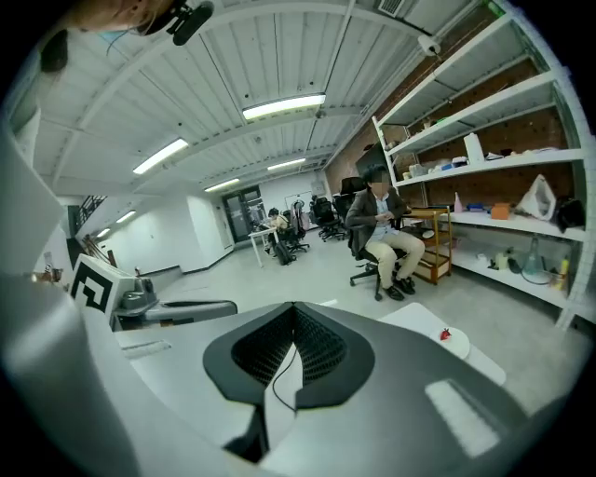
Between the point at (325, 303) and the point at (403, 215), what's the distance (meters)?
1.18
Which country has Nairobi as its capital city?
Nairobi is the capital of Kenya.
Kindly provide the distance between the seated person near (381, 232) and the point at (260, 168). Report lengths in meters.
4.25
Is the point at (260, 168) less than 1.9 m out from the lens?
no
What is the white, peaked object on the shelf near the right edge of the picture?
It looks like a white plastic bag.
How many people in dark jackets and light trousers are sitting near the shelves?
There is one person like that near the shelves.
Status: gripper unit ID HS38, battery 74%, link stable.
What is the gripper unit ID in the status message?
The unit ID is HS38.
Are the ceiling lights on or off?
The ceiling lights are on.
